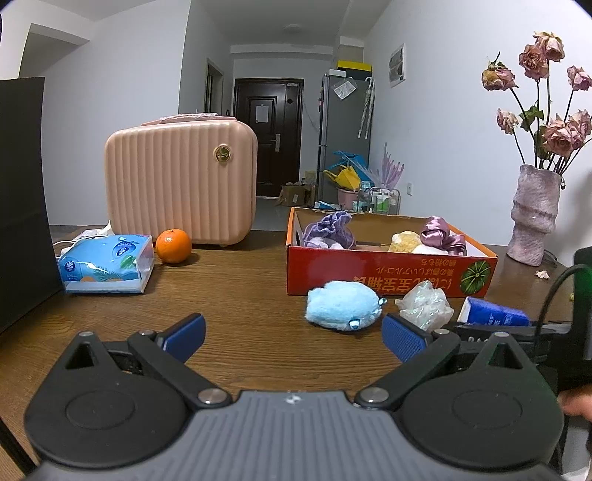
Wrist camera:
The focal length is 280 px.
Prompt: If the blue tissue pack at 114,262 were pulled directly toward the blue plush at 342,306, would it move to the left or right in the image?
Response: right

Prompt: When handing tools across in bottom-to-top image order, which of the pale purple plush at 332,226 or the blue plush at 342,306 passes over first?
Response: the blue plush

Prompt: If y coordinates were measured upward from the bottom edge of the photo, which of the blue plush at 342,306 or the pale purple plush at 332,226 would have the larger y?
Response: the pale purple plush

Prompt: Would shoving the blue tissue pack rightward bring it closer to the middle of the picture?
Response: yes

